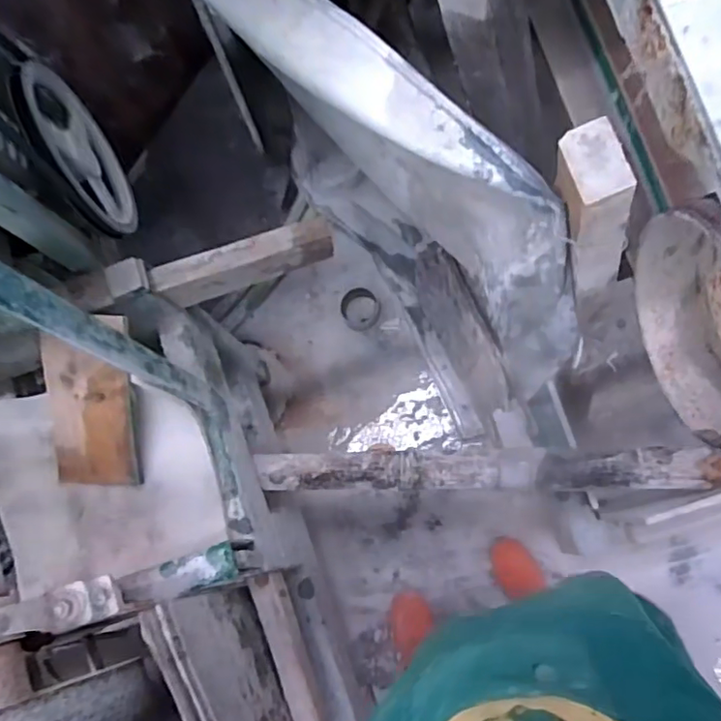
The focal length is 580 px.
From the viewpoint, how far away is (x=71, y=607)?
671 millimetres

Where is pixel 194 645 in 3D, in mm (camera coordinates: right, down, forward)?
(-196, 344, 668)

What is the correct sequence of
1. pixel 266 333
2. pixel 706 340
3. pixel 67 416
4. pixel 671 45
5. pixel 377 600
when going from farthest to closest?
pixel 266 333 → pixel 377 600 → pixel 67 416 → pixel 706 340 → pixel 671 45

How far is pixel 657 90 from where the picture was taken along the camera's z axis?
58.0cm

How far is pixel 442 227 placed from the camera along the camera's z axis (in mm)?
1016

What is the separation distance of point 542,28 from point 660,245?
40.9 centimetres

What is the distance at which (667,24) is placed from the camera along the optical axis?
1.814ft

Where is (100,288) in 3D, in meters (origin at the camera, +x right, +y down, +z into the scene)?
(-0.358, -0.085, 0.908)

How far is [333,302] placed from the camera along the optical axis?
1377 millimetres

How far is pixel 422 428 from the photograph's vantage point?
4.140 feet

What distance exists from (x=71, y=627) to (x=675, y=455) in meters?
0.815

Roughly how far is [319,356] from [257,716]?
2.582 ft

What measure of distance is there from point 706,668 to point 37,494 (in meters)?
1.220

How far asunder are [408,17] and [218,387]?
34.10 inches

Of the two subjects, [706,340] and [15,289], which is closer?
[15,289]

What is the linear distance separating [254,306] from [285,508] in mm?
501

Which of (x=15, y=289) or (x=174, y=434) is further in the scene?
(x=174, y=434)

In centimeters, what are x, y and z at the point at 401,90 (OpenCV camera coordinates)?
(5.3, -29.0, 72.2)

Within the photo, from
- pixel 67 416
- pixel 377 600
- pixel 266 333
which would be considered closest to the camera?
pixel 67 416

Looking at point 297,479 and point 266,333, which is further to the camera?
point 266,333

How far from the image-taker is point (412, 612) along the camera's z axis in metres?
1.088

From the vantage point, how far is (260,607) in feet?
2.817

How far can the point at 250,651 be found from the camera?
2.638 ft
